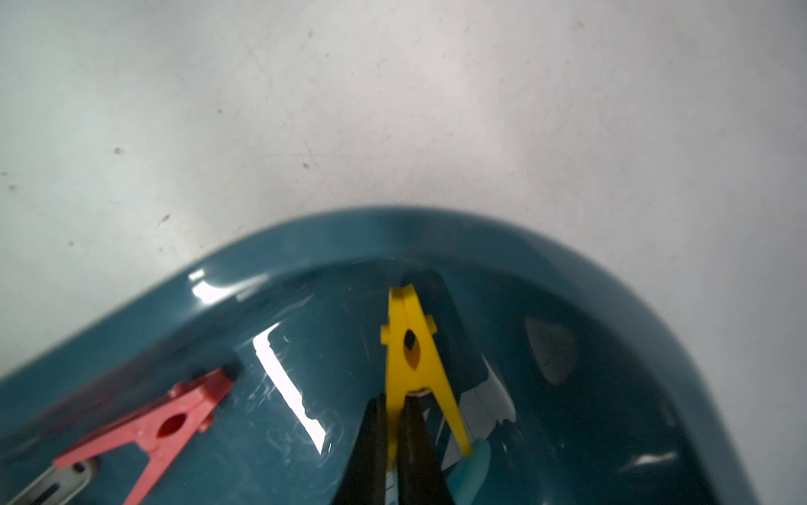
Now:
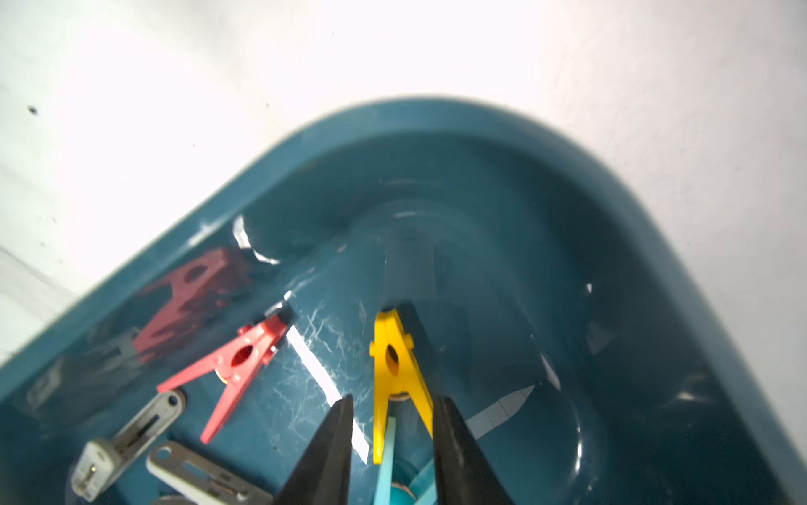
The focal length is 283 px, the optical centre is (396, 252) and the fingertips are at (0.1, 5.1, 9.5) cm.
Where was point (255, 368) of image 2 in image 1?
[189, 437]
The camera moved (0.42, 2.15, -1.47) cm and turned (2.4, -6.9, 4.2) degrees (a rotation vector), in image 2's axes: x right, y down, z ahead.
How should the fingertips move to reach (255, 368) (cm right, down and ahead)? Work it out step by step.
In image 1: (189, 437)
Lens distortion: small
Corrected for the turn = (189, 437) rotated by (-2.4, 6.9, -4.2) degrees = (246, 453)
Parallax in y = 453 - 368 = 85 px
Pixels from centre = 453 - 252 = 201 px
Depth = (focal length * move down - pixels from centre * move ahead) / parallax = (283 * 2.15 - 201 * (-1.47)) / 85 = (608.45 - (-295.47)) / 85 = 903.92 / 85 = 10.6 cm
Right of the camera: about -5.3 cm
Down from the camera: about 4.0 cm
From the fingertips = (right, down, depth) - fingertips = (-5.3, 4.0, 10.6) - (0.1, 5.1, 9.5) = (-5.4, -1.1, 1.1) cm
Between the fingers? no
